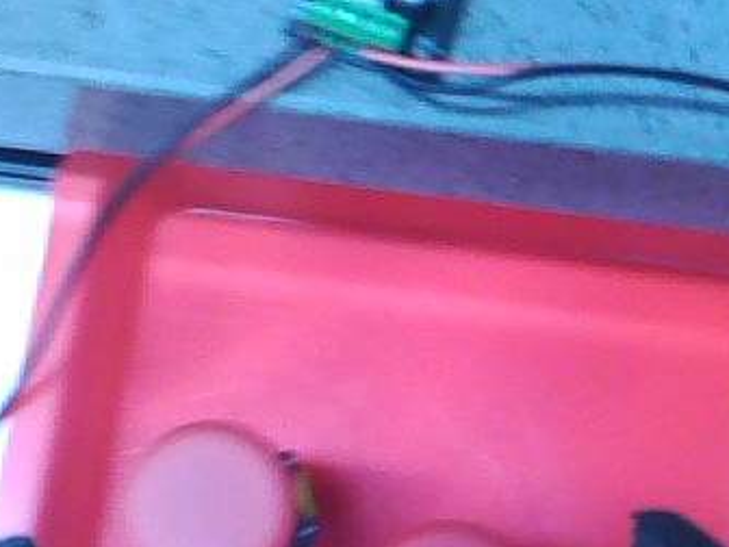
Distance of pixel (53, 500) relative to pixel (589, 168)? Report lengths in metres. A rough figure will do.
0.16
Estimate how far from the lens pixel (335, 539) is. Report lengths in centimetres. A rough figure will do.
30
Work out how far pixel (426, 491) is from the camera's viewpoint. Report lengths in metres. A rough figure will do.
0.31
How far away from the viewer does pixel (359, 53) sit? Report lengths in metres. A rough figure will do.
0.23
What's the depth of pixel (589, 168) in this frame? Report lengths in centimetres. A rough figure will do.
25
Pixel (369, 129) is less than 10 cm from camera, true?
no
